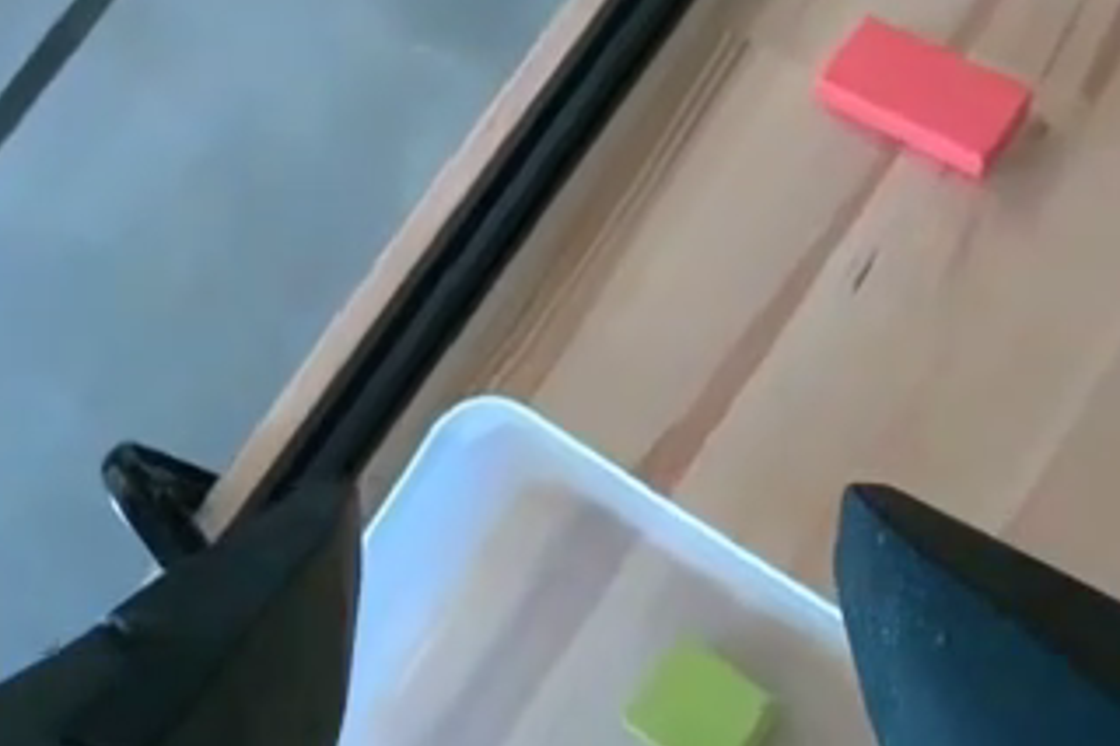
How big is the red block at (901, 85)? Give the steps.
Physical size ≈ 6.2 cm
Opposite edges: (835, 55), (1010, 134)
Size in pixels = √((1010 - 835)² + (134 - 55)²) = 192 px
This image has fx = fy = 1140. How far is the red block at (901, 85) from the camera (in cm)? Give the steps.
Distance from the camera = focal length × physical size / size in pixels = 1140 × 6.2 / 192 = 36.8 cm
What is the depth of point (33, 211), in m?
1.664
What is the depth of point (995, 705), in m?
0.080
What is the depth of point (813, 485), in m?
0.349
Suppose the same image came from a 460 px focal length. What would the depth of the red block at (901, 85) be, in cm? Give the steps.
Distance from the camera = focal length × physical size / size in pixels = 460 × 6.2 / 192 = 14.9 cm
